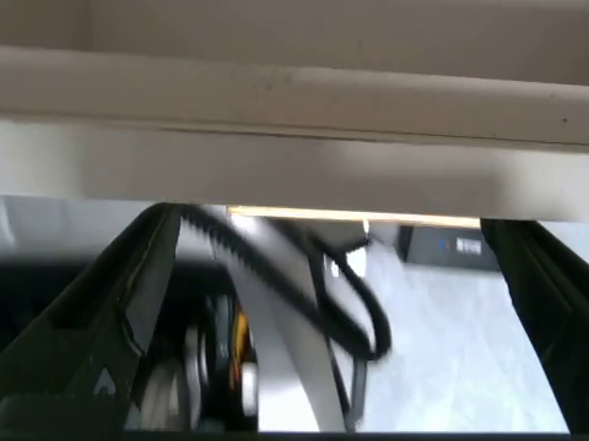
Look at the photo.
- farther object (the surface at (436, 293) | the surface at (288, 333)): the surface at (436, 293)
- the surface at (193, 223) range from camera: 41.4 centimeters
- camera range to the surface at (219, 230): 41.6 centimeters
- closest between the surface at (276, 390) and the surface at (454, 320): the surface at (276, 390)
- distance between the surface at (436, 293) and the surface at (276, 390): 40.1 centimeters
- the surface at (297, 414) depth: 50.5 centimeters
- measured distance the surface at (297, 414) to the surface at (219, 230): 26.5 centimeters
